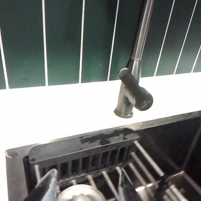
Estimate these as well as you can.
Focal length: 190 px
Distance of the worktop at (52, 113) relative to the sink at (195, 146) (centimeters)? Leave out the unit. 40.2
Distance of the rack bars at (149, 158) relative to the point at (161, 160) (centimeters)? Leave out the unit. 18.8
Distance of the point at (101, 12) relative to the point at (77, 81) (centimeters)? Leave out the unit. 16.1
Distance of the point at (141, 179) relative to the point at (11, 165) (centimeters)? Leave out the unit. 24.2
